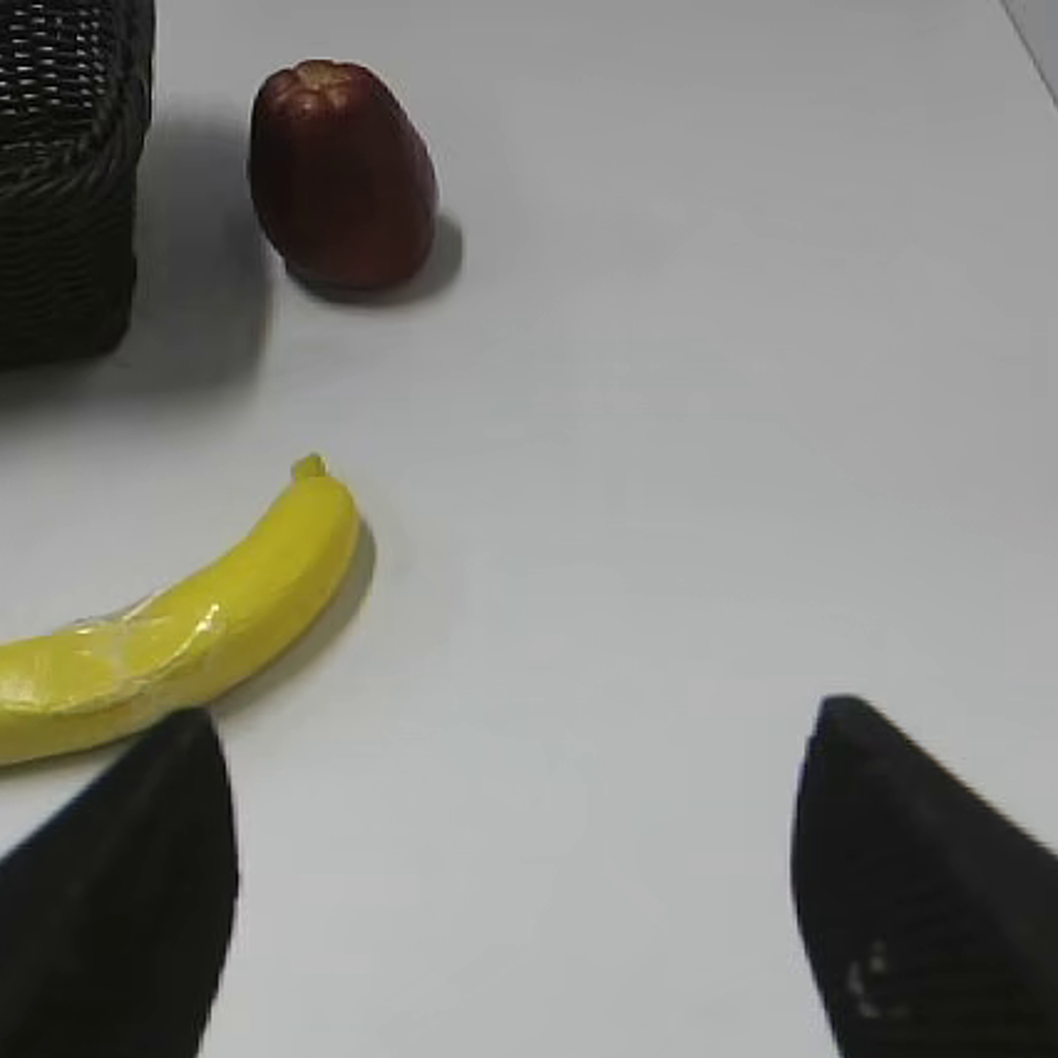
Prompt: After the wrist spins the camera half a turn around its viewing axis, where would the banana be relative to the dark red fruit at [341, 175]: right or left?
Response: Right.

Prompt: After rotating the photo 90 degrees clockwise, is the dark red fruit at [341, 175] higher or lower than the banana?
Response: Lower.

Prompt: If pixels are streamed from the bottom row upward, does the dark red fruit at [341, 175] arrive after the banana?
Response: Yes.

